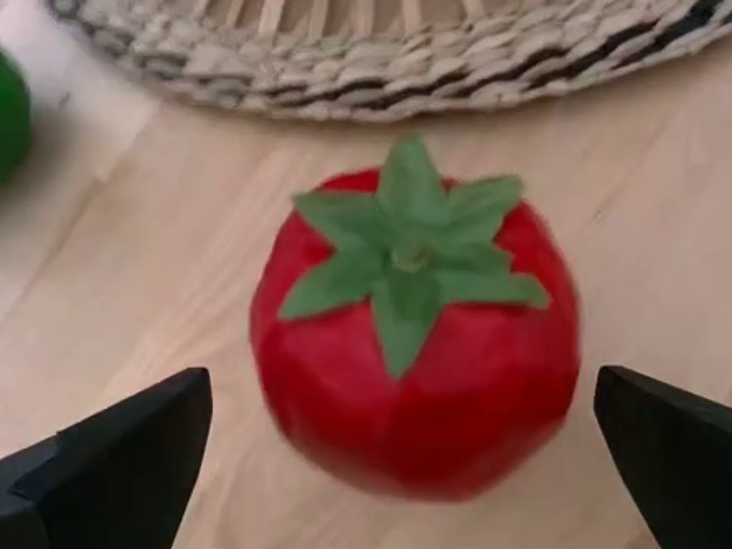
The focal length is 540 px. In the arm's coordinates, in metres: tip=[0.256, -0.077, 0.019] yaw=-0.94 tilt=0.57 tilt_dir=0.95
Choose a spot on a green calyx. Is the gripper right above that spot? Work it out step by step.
Green calyx: pixel (412, 337)
Spot straight below the gripper: (398, 395)
Gap right in the image ≈ 0.006 m
Gap up in the image ≈ 0.009 m
Image right, in the arm's axes = (cos(yaw), sin(yaw)) = (cos(-0.94), sin(-0.94)) = (0.590, -0.808)
Image up, in the arm's axes = (-sin(yaw), cos(yaw)) = (0.808, 0.590)
Move = gap right * image right + gap up * image up = 0.006 * (0.590, -0.808) + 0.009 * (0.808, 0.590) = (0.011, 0.000) m
New position = tip + move = (0.256, -0.077) + (0.011, 0.000) = (0.267, -0.077) m
Distance to move = sqrt(0.011^2 + 0.000^2) = 0.011 m
Lined up (within 0.02 m)? 0.011 < 0.02, so yes
